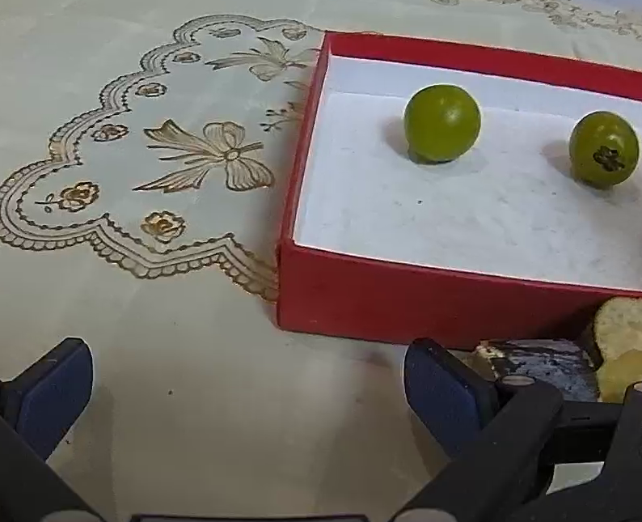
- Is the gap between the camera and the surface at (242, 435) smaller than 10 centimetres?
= no
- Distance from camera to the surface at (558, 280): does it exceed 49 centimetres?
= no
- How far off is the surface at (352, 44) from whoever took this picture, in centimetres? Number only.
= 31.0
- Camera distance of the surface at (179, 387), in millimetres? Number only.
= 169
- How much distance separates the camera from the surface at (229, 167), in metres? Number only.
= 0.261
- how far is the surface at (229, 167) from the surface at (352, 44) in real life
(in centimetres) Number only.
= 10.6
